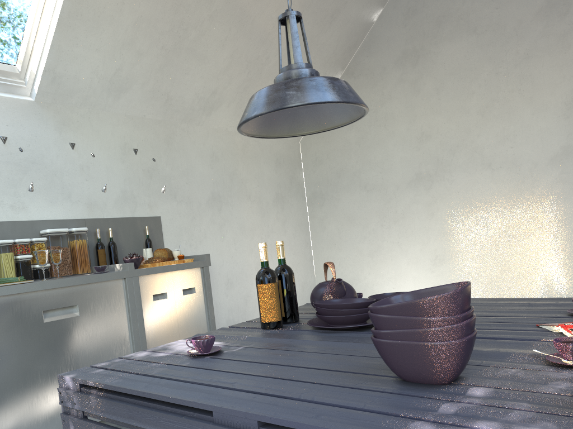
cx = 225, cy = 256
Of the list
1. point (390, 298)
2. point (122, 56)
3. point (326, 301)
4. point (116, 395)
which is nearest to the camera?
point (390, 298)

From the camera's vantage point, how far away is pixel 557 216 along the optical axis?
14.4ft

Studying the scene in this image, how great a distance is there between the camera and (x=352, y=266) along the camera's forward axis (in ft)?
19.0

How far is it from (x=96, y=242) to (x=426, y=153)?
350 cm

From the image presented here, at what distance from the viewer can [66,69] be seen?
358 centimetres

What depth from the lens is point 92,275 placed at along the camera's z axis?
3196 millimetres

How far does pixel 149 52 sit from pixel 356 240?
3.16 metres

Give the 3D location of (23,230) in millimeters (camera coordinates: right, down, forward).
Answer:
(-1429, -182, 3454)

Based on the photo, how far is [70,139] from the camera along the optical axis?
149 inches

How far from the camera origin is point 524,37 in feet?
14.5

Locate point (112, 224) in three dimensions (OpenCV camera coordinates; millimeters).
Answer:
(-927, -261, 3999)

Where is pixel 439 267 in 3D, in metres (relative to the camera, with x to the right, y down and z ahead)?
(2.24, 0.12, 5.13)

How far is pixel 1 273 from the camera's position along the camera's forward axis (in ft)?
10.6

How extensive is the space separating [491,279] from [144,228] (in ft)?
11.1

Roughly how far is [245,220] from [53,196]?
7.22 feet

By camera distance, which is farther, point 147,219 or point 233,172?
point 233,172

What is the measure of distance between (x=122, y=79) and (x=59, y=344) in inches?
85.7

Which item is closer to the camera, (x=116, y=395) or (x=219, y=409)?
(x=219, y=409)

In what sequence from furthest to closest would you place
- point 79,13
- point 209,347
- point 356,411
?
point 79,13
point 209,347
point 356,411

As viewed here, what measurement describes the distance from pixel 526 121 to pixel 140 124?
3.51 metres

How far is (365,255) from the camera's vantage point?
18.6 feet

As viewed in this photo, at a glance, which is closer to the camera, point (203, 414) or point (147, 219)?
point (203, 414)

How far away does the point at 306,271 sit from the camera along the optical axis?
6036 millimetres
